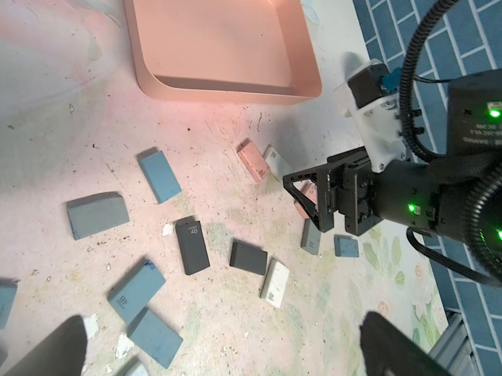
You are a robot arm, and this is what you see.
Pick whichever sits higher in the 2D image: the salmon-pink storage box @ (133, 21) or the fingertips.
the salmon-pink storage box @ (133, 21)
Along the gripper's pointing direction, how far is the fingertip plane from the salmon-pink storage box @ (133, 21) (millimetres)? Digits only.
239
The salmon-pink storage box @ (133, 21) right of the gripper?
no
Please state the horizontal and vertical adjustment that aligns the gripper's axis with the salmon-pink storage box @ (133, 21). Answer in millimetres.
left by 88, up by 77
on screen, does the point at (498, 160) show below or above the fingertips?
above
